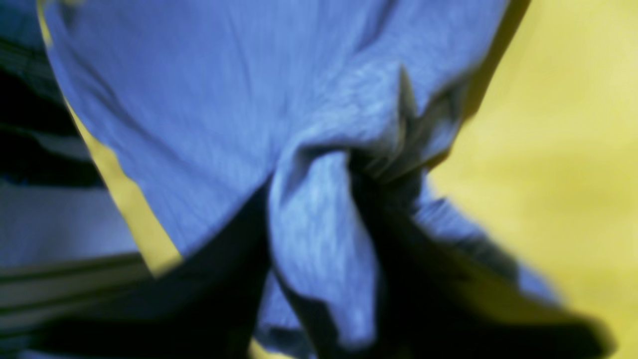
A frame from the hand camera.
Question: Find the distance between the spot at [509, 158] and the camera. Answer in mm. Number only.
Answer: 139

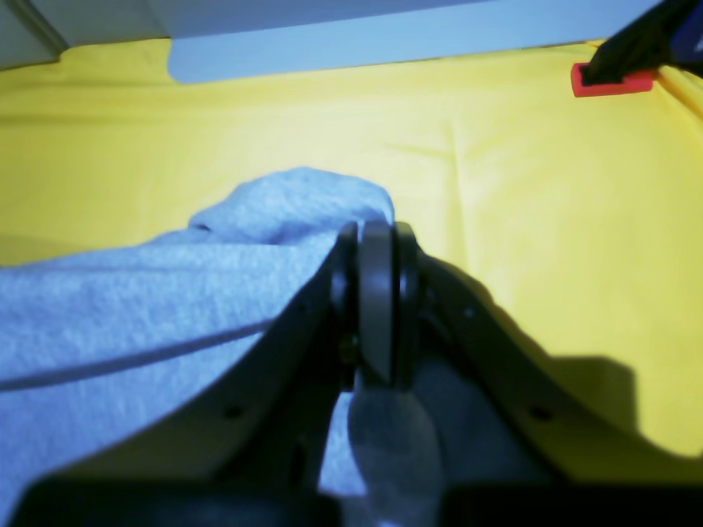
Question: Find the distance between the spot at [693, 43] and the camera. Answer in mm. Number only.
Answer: 245

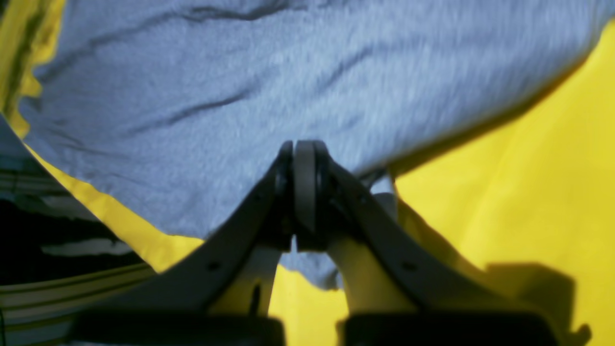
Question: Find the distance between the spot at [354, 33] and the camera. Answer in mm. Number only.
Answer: 231

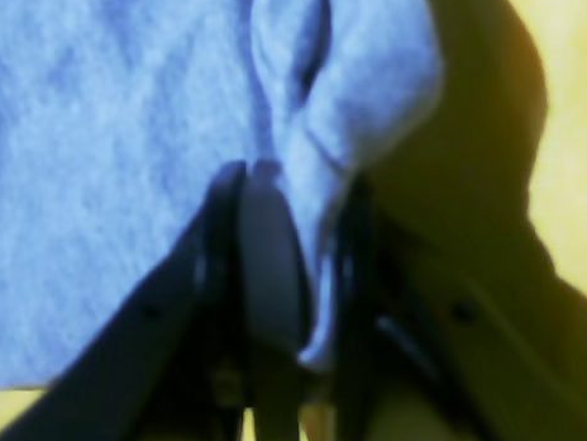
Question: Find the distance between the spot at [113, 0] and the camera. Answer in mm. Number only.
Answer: 154

